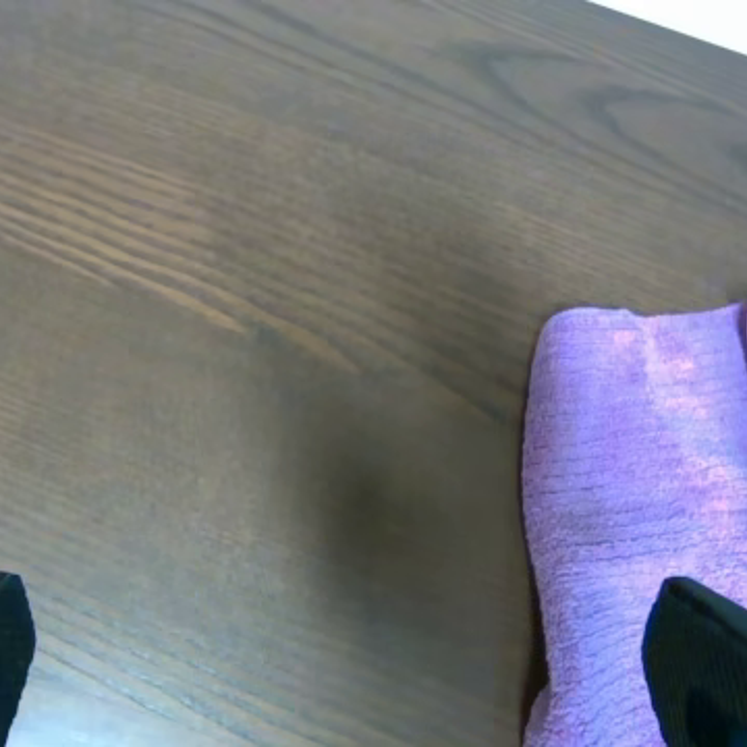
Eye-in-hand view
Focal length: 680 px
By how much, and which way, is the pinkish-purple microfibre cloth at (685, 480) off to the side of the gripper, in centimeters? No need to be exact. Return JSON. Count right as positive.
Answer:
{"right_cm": 19}
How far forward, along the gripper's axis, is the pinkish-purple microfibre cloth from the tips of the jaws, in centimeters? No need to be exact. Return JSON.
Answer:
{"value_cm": 22}
